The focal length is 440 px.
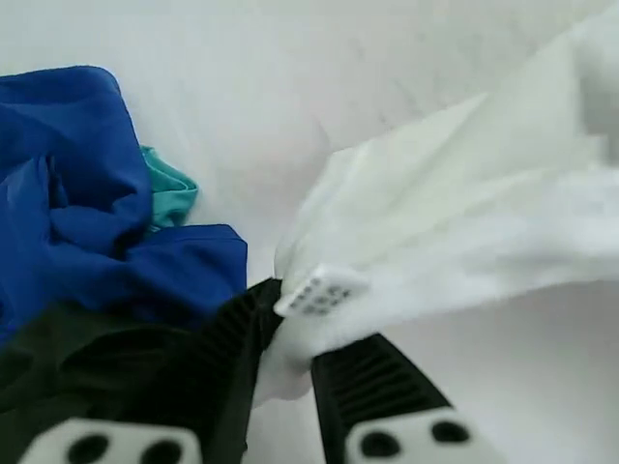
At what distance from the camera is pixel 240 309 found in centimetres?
11.5

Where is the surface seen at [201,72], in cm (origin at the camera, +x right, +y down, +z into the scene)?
(-6.2, -9.3, 25.5)

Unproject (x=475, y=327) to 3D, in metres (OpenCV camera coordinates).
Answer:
(0.085, 0.048, 0.223)

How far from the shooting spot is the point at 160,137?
0.262 meters

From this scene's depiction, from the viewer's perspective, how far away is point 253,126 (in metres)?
0.247

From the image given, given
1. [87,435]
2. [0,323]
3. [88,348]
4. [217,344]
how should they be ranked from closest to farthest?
[87,435], [217,344], [88,348], [0,323]

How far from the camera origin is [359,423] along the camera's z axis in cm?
8.3

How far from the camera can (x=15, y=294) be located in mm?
234

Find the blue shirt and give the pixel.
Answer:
(69, 185)

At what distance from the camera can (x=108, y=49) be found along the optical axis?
0.271 m

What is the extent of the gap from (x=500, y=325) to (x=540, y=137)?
0.433 ft

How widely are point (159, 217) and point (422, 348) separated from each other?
159mm

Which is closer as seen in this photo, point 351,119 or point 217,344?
point 217,344

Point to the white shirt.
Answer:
(464, 212)

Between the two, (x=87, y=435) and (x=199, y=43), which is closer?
(x=87, y=435)

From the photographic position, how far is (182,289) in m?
0.219

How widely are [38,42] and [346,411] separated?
31.4cm

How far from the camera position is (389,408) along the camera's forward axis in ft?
0.279

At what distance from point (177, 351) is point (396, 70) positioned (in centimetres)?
18.5
